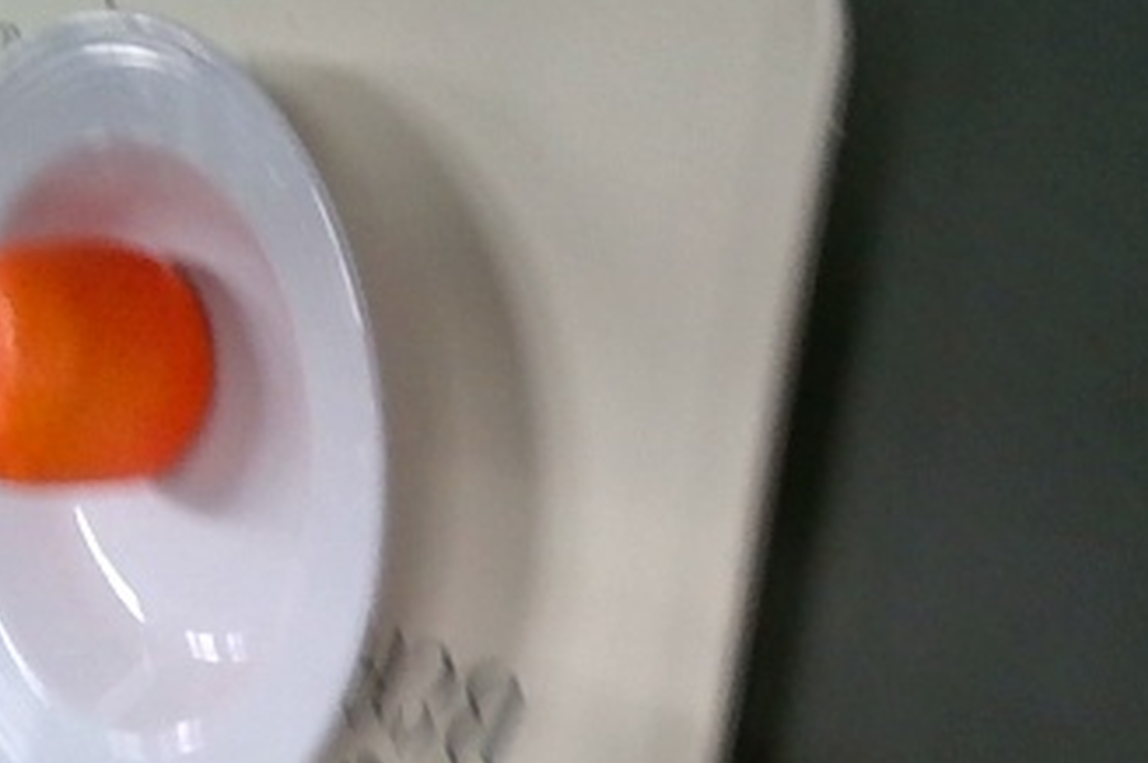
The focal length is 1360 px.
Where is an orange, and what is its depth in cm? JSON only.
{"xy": [71, 358], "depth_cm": 33.9}
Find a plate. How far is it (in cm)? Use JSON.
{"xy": [208, 666], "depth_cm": 39.5}
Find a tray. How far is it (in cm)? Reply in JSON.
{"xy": [596, 351], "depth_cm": 30.1}
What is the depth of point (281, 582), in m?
0.38
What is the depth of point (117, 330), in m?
0.35
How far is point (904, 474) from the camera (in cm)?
26.2
